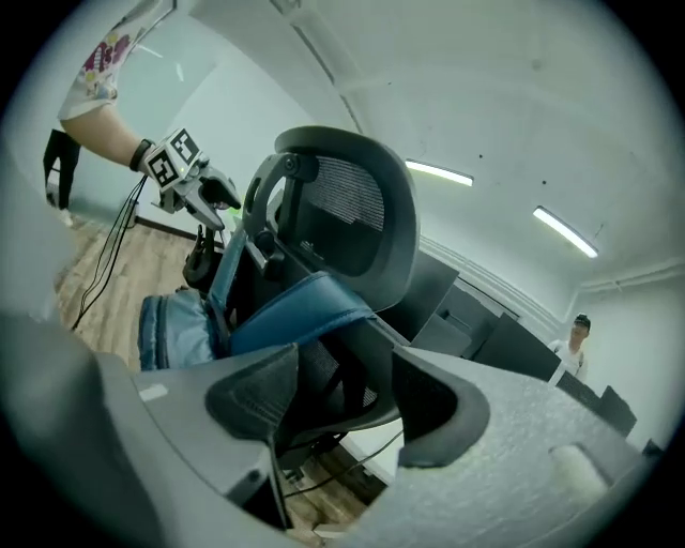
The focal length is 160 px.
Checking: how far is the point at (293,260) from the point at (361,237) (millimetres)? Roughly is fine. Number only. 85
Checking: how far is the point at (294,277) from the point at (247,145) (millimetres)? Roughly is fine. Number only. 2497
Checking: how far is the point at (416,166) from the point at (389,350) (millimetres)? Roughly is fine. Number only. 2980
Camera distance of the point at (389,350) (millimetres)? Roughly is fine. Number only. 125
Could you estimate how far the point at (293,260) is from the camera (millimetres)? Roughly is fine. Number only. 190
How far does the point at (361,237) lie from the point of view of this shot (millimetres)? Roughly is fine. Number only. 179
